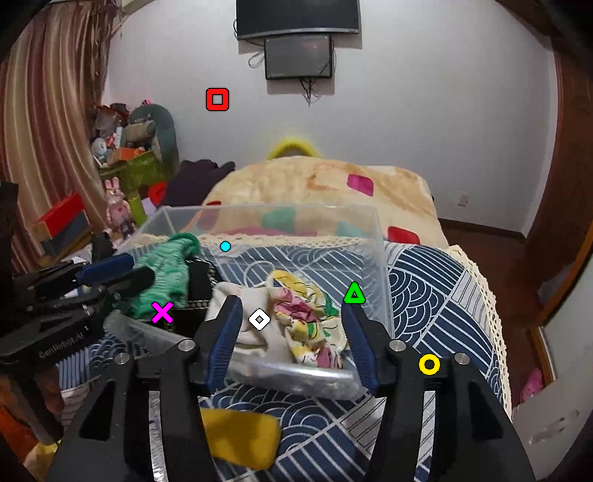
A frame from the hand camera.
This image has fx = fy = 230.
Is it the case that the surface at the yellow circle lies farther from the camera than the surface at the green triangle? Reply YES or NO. NO
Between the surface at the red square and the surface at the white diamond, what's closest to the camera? the surface at the white diamond
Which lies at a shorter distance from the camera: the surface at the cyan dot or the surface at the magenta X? the surface at the magenta X
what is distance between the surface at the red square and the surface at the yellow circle 1669 mm
